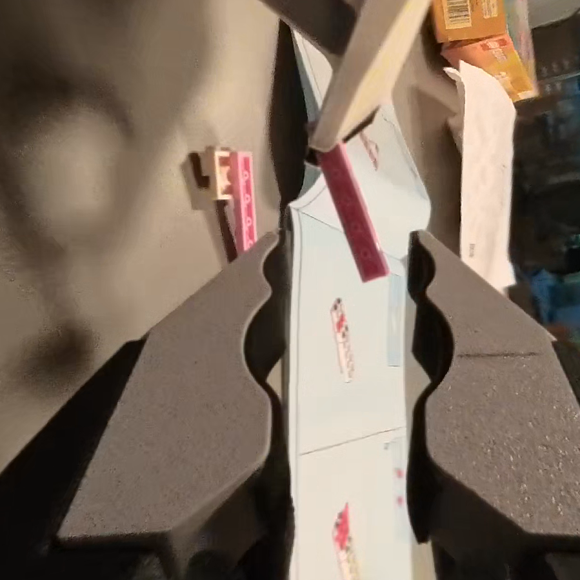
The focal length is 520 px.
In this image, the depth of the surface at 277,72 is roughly 9 inches.
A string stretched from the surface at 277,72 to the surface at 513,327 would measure 7 inches.
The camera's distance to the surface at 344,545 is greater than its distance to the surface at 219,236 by 2 inches.
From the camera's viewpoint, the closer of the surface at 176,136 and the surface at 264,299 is the surface at 264,299.
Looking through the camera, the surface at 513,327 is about 4 inches away.
